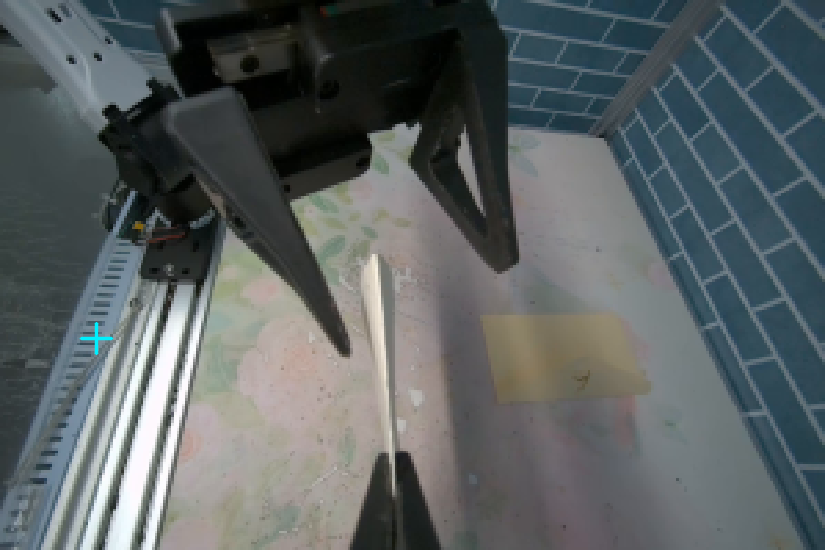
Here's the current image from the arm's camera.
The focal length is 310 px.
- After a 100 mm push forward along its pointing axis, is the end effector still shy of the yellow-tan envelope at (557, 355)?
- Yes.
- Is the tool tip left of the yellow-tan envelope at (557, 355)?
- Yes.
